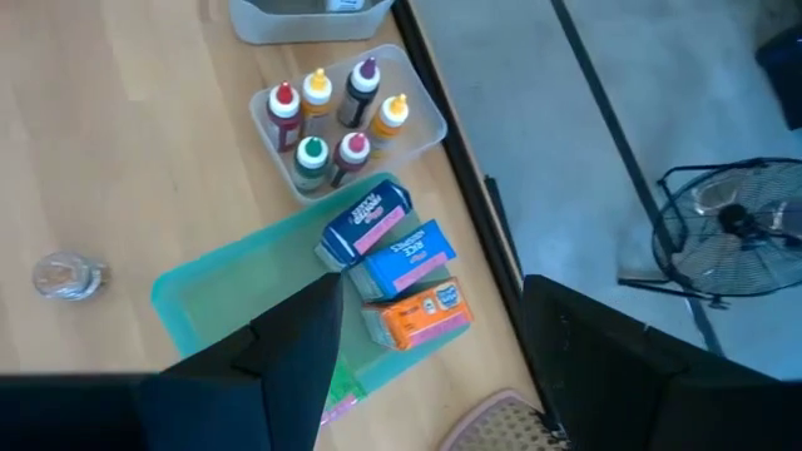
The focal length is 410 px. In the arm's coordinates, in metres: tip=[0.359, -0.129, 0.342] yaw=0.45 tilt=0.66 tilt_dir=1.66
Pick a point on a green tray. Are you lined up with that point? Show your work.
Green tray: pixel (239, 301)
Where the gripper would land, going straight down: (322, 317)
Gap right in the image ≈ -0.086 m
Gap up in the image ≈ 0.015 m
Image right, in the arm's axes = (cos(yaw), sin(yaw)) = (cos(0.45), sin(0.45)) = (0.900, 0.435)
Image up, in the arm's axes = (-sin(yaw), cos(yaw)) = (-0.435, 0.900)
Move = gap right * image right + gap up * image up = -0.086 * (0.900, 0.435) + 0.015 * (-0.435, 0.900) = (-0.084, -0.024) m
Target = tip + move = (0.359, -0.129) + (-0.084, -0.024) = (0.275, -0.153) m
Distance to move = sqrt((-0.084)^2 + (-0.024)^2) = 0.087 m
Lined up (within 0.02 m)? 0.087 >= 0.02, so no
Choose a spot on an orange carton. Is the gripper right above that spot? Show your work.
Orange carton: pixel (420, 315)
Where the gripper would land, going straight down: (322, 317)
Gap right in the image ≈ 0.070 m
Gap up in the image ≈ 0.001 m
Image right, in the arm's axes = (cos(yaw), sin(yaw)) = (cos(0.45), sin(0.45)) = (0.900, 0.435)
Image up, in the arm's axes = (-sin(yaw), cos(yaw)) = (-0.435, 0.900)
Move = gap right * image right + gap up * image up = 0.070 * (0.900, 0.435) + 0.001 * (-0.435, 0.900) = (0.063, 0.031) m
Target = tip + move = (0.359, -0.129) + (0.063, 0.031) = (0.422, -0.098) m
Distance to move = sqrt(0.063^2 + 0.031^2) = 0.070 m
Lined up (within 0.02 m)? 0.070 >= 0.02, so no
